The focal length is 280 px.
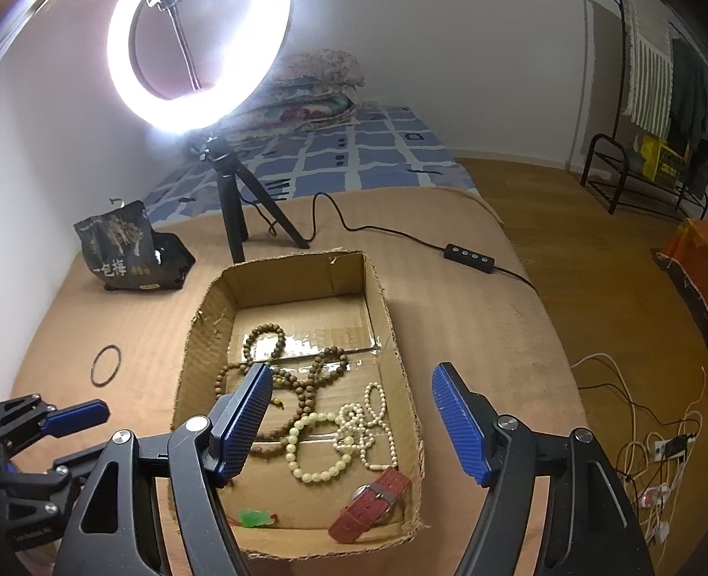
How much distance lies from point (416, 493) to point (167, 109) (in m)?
0.426

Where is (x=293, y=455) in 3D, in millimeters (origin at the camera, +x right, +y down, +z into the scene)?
(-48, 134, 195)

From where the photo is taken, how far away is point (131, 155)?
0.664 metres

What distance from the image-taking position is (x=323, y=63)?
0.737 meters

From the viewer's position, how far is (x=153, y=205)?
67.9 cm

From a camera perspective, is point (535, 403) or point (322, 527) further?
point (535, 403)

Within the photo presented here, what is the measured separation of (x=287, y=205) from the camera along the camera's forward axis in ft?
1.657

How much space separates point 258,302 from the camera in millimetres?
315

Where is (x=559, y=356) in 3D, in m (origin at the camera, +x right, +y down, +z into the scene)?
(0.226, 0.075, 0.245)

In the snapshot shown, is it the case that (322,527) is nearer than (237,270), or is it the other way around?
(322,527)

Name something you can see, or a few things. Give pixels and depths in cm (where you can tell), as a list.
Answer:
- shallow cardboard box [202,317]: 24.6 cm
- red-strap watch [372,501]: 12.8 cm
- small pearl string [372,424]
- dark ring bangle [106,363]
- black tripod [228,202]: 30.7 cm
- black snack bag [129,248]: 33.1 cm

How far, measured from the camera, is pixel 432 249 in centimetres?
37.8

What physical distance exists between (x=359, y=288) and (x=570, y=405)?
0.266 m

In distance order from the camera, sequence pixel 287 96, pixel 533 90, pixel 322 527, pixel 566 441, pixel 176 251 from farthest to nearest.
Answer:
pixel 533 90, pixel 287 96, pixel 176 251, pixel 322 527, pixel 566 441

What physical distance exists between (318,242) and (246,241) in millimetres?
127

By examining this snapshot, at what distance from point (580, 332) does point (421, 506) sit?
28.92 inches

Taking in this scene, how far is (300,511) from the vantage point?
16.6cm

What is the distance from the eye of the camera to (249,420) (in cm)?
8.4
